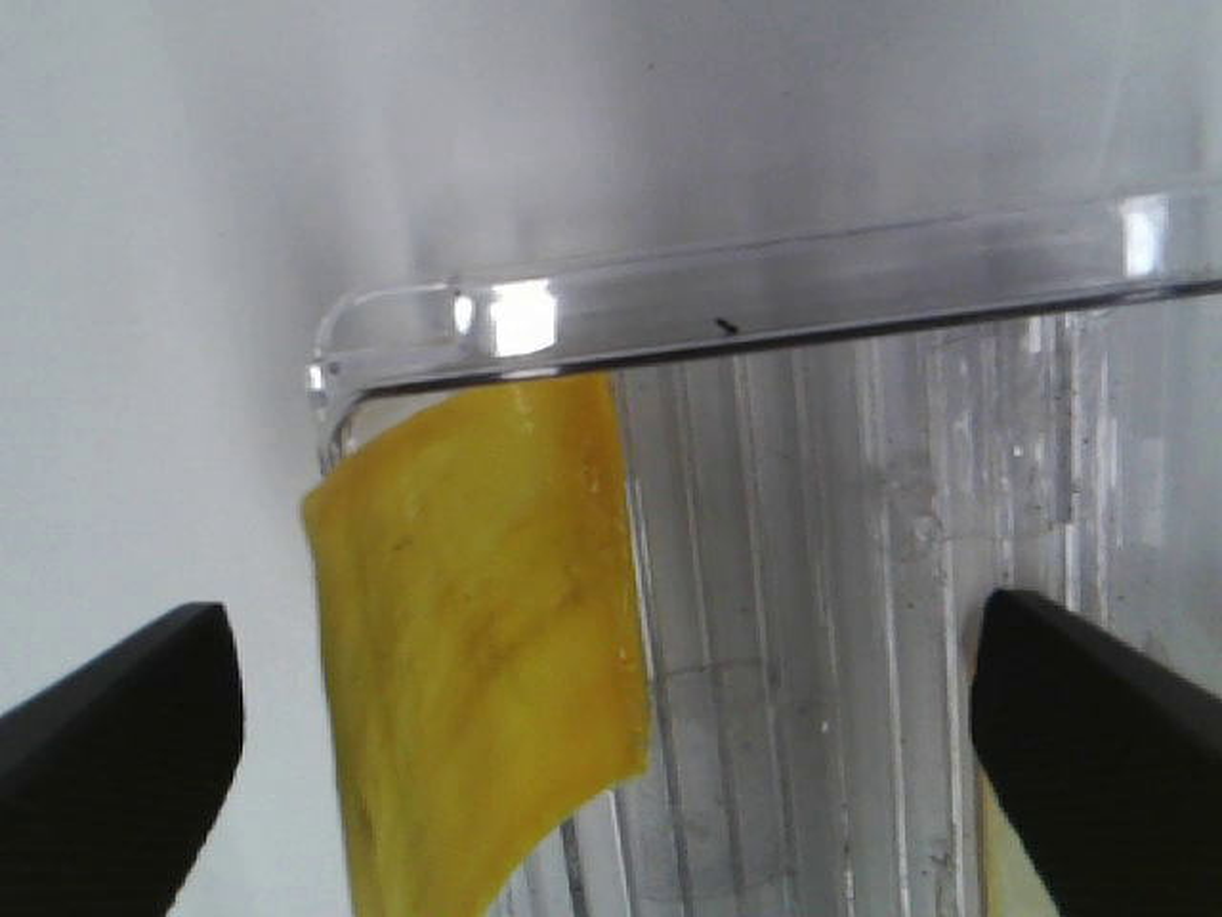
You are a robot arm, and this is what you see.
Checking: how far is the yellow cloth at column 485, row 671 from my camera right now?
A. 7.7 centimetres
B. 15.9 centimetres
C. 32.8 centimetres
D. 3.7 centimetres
B.
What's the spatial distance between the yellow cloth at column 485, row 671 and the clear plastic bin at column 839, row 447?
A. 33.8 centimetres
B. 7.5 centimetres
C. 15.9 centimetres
B.
